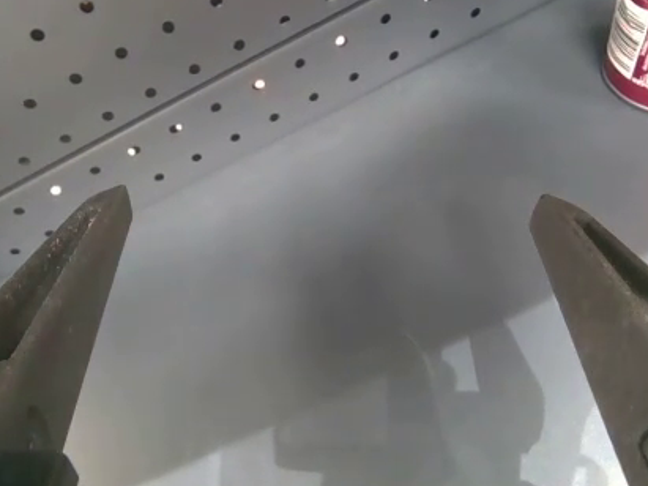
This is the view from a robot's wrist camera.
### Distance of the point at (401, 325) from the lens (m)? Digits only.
0.226

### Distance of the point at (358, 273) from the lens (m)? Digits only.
0.243

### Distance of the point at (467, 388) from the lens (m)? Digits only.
0.206

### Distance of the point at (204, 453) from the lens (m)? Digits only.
0.218

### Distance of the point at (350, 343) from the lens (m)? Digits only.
0.227

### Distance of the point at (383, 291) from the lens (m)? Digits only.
0.235

